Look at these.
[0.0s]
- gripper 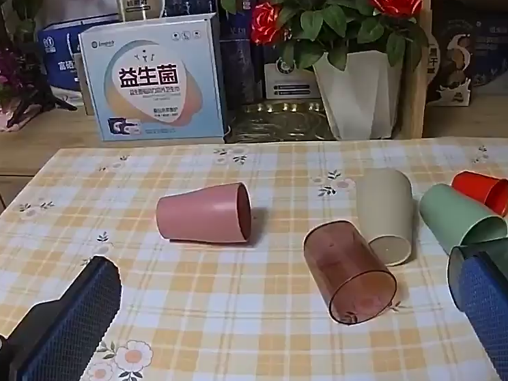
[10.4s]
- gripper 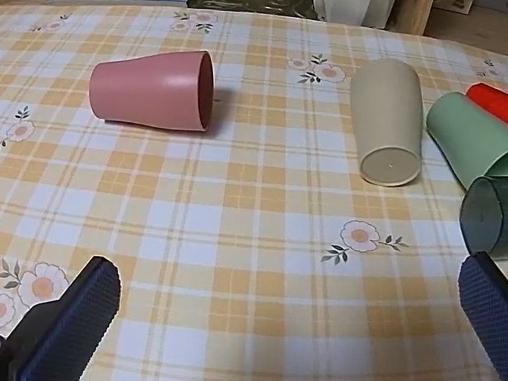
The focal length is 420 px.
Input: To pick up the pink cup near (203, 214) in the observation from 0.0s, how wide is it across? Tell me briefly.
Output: Maybe 0.067 meters.
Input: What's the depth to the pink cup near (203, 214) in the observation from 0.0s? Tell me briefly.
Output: I'd estimate 0.472 meters.
